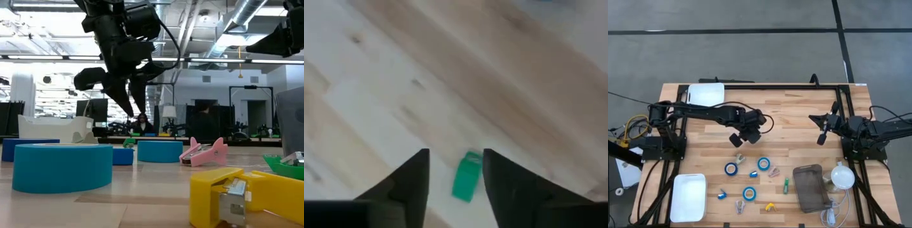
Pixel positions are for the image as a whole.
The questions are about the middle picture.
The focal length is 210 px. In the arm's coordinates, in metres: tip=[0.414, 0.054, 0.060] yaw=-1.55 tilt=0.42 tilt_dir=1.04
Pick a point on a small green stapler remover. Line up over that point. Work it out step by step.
Small green stapler remover: pixel (466, 176)
Spot straight below the gripper: (481, 132)
Error right in the picture ≈ -0.008 m
Error up in the picture ≈ -0.031 m
Picture right, in the arm's axes = (cos(yaw), sin(yaw)) = (cos(-1.55), sin(-1.55)) = (0.021, -1.000)
Picture up, in the arm's axes = (-sin(yaw), cos(yaw)) = (1.000, 0.021)
Move = error right · picture right + error up · picture up = -0.008 · (0.021, -1.000) + (-0.031) · (1.000, 0.021) = (-0.031, 0.007) m
Goal = tip + move = (0.414, 0.054) + (-0.031, 0.007) = (0.383, 0.061) m
Distance to move = √((-0.031)² + 0.007²) = 0.032 m
Lined up before moving (within 0.02 m)? 0.032 ≥ 0.02, so no
